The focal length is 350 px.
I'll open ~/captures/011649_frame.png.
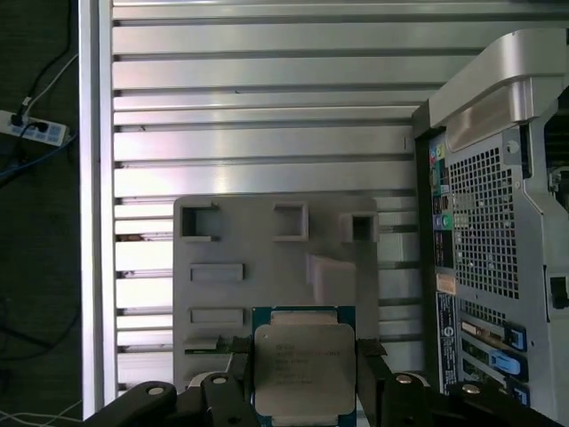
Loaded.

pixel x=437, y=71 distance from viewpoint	39.4 centimetres
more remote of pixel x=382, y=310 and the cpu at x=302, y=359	pixel x=382, y=310
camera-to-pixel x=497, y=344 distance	27.8 centimetres
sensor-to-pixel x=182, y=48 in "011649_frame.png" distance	38.9 centimetres
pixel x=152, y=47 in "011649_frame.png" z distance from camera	38.8 centimetres
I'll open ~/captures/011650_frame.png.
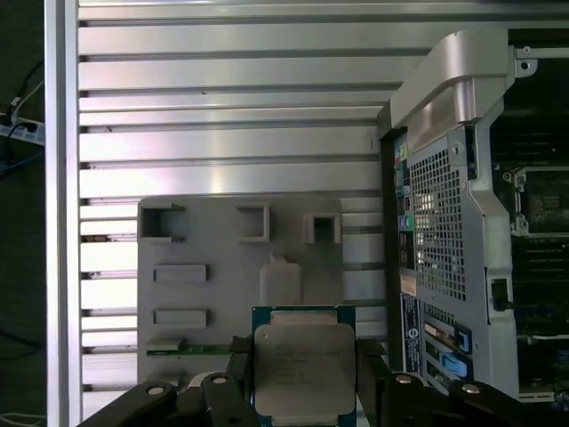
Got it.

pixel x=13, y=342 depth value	118.0 centimetres
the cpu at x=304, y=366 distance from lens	14.3 centimetres
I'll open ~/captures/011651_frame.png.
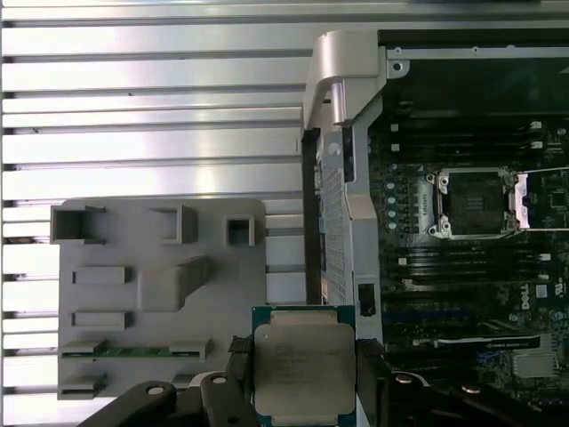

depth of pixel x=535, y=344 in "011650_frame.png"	30.0 centimetres
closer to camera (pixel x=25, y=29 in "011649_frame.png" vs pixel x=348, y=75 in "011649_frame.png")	pixel x=348, y=75 in "011649_frame.png"
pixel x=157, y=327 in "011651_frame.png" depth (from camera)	37.1 centimetres
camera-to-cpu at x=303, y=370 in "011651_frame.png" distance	14.3 centimetres
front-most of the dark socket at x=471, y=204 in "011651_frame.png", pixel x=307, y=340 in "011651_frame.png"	pixel x=307, y=340 in "011651_frame.png"
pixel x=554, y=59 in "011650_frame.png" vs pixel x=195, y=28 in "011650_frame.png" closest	pixel x=554, y=59 in "011650_frame.png"
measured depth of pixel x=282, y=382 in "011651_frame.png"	14.2 centimetres
